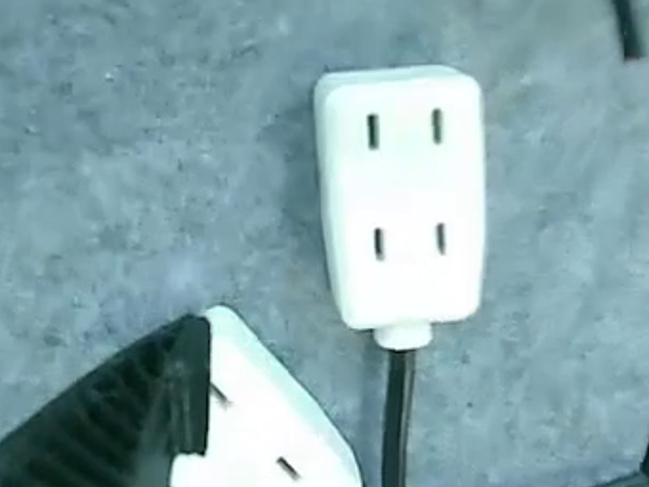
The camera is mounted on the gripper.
Along its longest axis, how long is the white plug at pixel (399,130) in cm?
5.8 cm

Planning a pinch grasp on the white plug at pixel (399,130): how wide is it in cm?
3.0 cm

How far into the scene is the white plug at pixel (399,130), counting from the camera in cm?
15.8 cm

